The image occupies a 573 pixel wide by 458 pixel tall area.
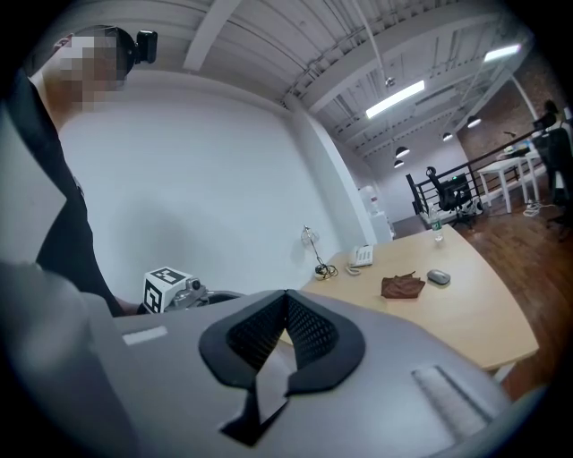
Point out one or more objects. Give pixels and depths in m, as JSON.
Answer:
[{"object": "cloth", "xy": [401, 284], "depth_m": 0.440}]

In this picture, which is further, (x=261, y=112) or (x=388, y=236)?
(x=388, y=236)

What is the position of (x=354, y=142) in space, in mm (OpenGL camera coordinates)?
(2247, 2804, -3853)

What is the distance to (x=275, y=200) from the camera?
97.7cm

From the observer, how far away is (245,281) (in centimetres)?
65.2

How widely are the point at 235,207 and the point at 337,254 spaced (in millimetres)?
1022

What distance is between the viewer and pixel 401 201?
4282 millimetres

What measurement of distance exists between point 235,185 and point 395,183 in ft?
19.523

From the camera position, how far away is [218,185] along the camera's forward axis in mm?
708

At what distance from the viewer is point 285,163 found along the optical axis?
3.986 ft

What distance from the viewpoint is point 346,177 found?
1.590 meters

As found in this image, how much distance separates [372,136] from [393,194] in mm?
2364

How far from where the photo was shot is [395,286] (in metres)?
0.453

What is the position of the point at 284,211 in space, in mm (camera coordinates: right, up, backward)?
(-24, 106, -1005)

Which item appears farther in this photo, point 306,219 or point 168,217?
point 306,219

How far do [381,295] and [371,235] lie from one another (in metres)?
1.325

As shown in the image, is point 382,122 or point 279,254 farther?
point 382,122

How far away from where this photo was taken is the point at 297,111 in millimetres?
1506
